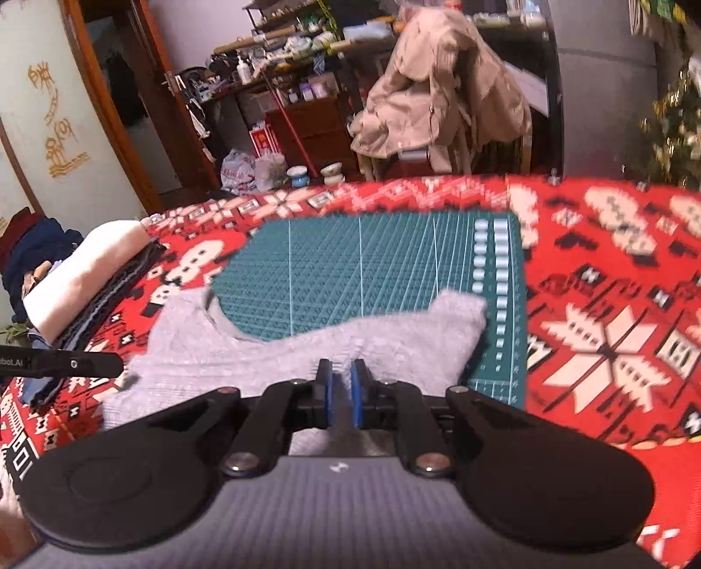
### i need the depth for the point at <295, 169>
I need it in centimeters.
186 cm.

### From the camera's point of view, how much farther is the point at <609, 267> than the point at <380, 367>, in centimeters?
3 cm.

### Quick one: how much further out is the point at <317, 66> than the point at <378, 245>, in centimeters?
111 cm.

### Quick one: depth of the point at <515, 148>, in centimeters?
125 cm.

### How far into the scene is the point at <401, 271>, counting from the camera, in centimeters?
26 cm.

### what is distance between the point at <401, 271> and the point at <515, 148>
I need it in centimeters.
140 cm.

### how far is it the point at <378, 245> to the point at <317, 66>
I need it in centimeters.
157 cm.

